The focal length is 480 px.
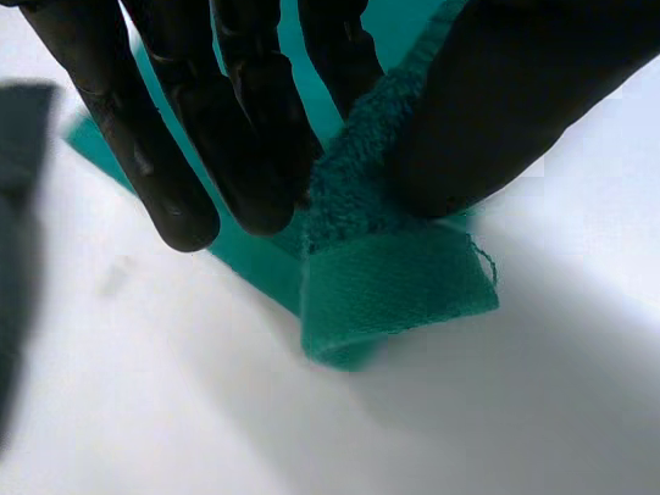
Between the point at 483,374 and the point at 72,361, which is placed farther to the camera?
the point at 72,361

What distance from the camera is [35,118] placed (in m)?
0.344

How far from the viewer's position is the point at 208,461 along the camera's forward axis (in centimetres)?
20.2

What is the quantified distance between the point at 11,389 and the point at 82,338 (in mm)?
48

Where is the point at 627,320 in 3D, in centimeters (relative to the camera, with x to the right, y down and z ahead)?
(10.6, 2.6, 17.4)

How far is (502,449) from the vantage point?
0.564 ft

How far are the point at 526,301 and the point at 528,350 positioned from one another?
1.9cm

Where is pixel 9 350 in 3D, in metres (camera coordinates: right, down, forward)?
(-0.177, 0.057, 0.256)

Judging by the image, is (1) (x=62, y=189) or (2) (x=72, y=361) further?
(1) (x=62, y=189)

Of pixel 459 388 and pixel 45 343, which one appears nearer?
pixel 459 388

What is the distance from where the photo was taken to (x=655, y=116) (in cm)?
19.3

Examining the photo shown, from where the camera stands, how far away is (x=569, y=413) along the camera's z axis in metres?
0.170

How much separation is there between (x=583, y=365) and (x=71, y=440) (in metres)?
0.228

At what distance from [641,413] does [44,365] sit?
0.272 metres

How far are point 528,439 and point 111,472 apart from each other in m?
0.178

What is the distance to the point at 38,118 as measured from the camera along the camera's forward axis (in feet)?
1.131

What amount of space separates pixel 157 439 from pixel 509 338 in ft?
0.515

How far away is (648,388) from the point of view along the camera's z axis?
169mm

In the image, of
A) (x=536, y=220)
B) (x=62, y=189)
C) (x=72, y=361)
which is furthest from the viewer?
(x=62, y=189)

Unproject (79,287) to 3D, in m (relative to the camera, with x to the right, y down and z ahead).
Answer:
(-0.139, 0.022, 0.260)

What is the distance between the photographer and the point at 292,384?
0.664 feet

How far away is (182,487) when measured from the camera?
0.662 ft

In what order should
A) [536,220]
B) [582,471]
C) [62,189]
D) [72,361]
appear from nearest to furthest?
1. [582,471]
2. [536,220]
3. [72,361]
4. [62,189]
